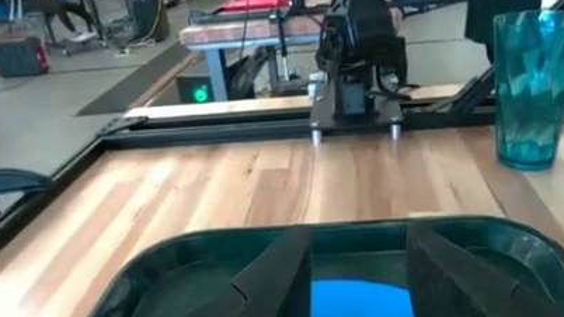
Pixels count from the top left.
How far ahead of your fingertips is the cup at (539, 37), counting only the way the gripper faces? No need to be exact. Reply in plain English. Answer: Still 36 cm.
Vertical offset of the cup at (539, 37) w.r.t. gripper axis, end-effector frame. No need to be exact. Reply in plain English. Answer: Shift 3 cm up to line up.
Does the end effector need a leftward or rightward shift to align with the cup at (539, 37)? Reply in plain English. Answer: Easy: right.
